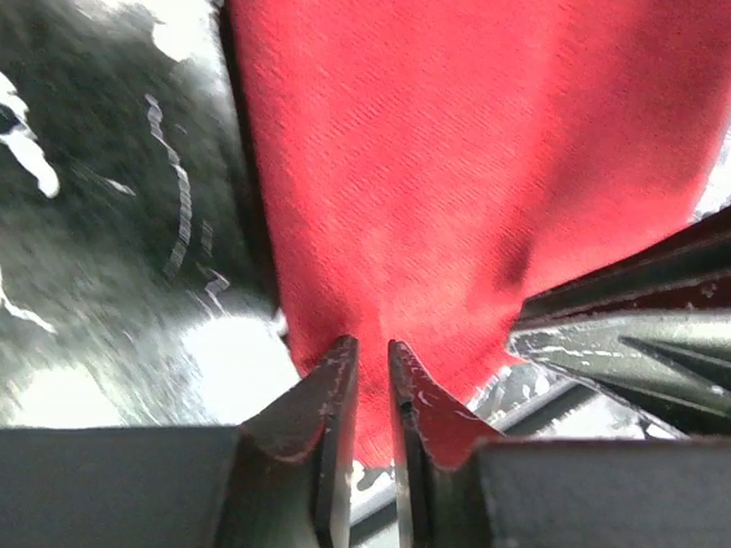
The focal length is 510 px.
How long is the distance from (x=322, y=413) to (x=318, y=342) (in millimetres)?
55

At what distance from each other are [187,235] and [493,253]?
94 mm

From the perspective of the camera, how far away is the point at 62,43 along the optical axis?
0.276 ft

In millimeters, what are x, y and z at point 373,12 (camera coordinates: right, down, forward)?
(2, -53, 103)

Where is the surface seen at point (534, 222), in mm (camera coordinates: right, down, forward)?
(56, -17, 167)

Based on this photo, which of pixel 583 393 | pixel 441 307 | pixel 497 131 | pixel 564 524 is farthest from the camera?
pixel 583 393

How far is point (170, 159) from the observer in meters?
0.103

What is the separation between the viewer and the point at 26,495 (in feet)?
0.102

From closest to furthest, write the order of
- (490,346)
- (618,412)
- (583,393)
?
(490,346)
(583,393)
(618,412)

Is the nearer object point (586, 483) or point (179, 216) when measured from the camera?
point (586, 483)

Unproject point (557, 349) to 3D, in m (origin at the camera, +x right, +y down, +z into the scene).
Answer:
(0.059, 0.023, 0.151)

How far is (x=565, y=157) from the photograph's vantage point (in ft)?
0.526

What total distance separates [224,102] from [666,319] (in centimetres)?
11.5

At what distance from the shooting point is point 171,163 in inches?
4.08

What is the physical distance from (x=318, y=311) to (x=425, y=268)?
0.035m

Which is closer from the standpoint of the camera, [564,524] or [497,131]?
[564,524]

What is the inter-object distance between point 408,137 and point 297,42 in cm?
3.7

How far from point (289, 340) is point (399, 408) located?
0.056 meters

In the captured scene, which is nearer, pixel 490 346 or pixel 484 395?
pixel 490 346

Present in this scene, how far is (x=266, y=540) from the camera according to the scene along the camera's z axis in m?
0.047

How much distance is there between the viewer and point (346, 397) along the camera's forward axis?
0.103m

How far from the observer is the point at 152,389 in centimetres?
13.2

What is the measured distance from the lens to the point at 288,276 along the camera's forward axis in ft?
0.416
